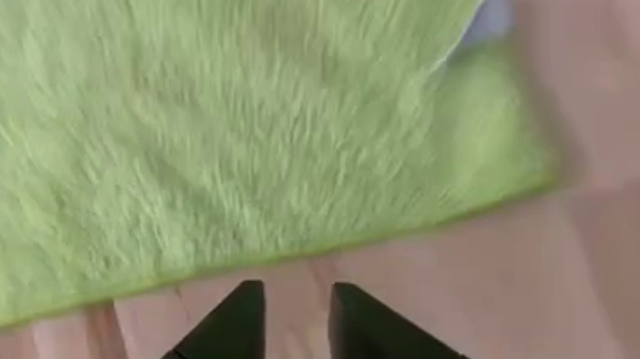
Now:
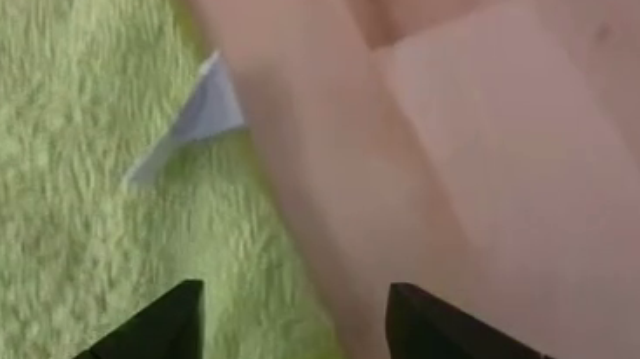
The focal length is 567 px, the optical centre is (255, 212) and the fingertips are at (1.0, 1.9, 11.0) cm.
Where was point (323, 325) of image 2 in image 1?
[548, 160]
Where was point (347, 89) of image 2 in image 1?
[586, 5]
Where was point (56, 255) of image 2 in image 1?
[378, 111]
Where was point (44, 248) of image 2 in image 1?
[370, 107]
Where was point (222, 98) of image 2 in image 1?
[496, 10]
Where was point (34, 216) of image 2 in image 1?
[363, 88]
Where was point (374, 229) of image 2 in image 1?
[591, 99]
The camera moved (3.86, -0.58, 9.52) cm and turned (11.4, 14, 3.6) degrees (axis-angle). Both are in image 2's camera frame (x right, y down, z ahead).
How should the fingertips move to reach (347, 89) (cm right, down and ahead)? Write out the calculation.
In image 1: (586, 5)
Lens distortion: too large to triangulate
Depth by eye ~ 14.0 cm
Right of the camera = (x - centre x) * depth / focal length = (347 - 255) * 14.0 / 567 = 2.3 cm
Down from the camera = (y - centre y) * depth / focal length = (89 - 212) * 14.0 / 567 = -3.0 cm
From the fingertips = (right, down, depth) - fingertips = (2.3, -3.0, 14.0) - (1.0, 1.9, 11.0) = (1.3, -4.9, 3.0) cm
If I closed now, would that point be between the fingertips? no
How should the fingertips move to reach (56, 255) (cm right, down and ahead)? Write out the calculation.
In image 1: (378, 111)
Lens distortion: small
With the camera's turn undone = (378, 111) rotated by (-11.4, -14, -3.6) degrees = (234, 223)
Parallax in x = 234 - 56 = 178 px
Pixels from centre = 234 - 255 = -21 px
Depth = (focal length * move right - pixels from centre * move ahead) / parallax = (567 * 3.86 - (-21) * 9.52) / 178 = (2188.62 - (-199.92)) / 178 = 2388.54 / 178 = 13.4 cm
Right of the camera = (x - centre x) * depth / focal length = (56 - 255) * 13.4 / 567 = -4.7 cm
Down from the camera = (y - centre y) * depth / focal length = (255 - 212) * 13.4 / 567 = 1.0 cm
From the fingertips = (right, down, depth) - fingertips = (-4.7, 1.0, 13.4) - (1.0, 1.9, 11.0) = (-5.7, -0.9, 2.4) cm
If I closed now, would that point be between the fingertips? no
